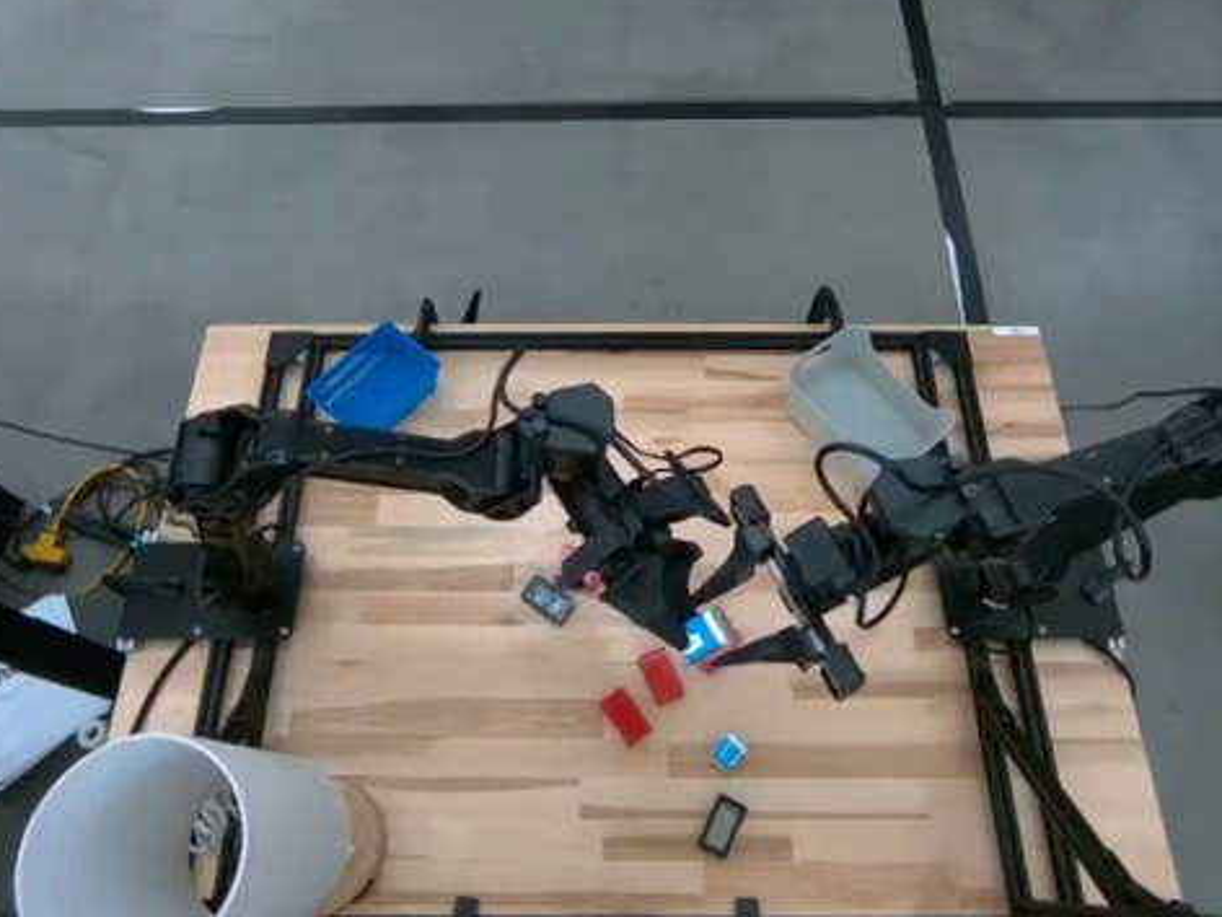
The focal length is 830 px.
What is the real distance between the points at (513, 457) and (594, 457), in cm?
9.3
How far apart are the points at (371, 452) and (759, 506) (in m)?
0.323
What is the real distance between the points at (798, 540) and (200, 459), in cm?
48.6
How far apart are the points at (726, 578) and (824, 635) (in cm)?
8.6
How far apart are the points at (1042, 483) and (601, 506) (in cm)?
35.1
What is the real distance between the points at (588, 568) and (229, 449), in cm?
32.9
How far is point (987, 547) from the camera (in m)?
0.621
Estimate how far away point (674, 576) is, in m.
0.706
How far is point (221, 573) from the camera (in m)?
0.884
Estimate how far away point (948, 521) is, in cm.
56.7
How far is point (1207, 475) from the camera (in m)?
0.671
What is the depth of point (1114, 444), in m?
0.656
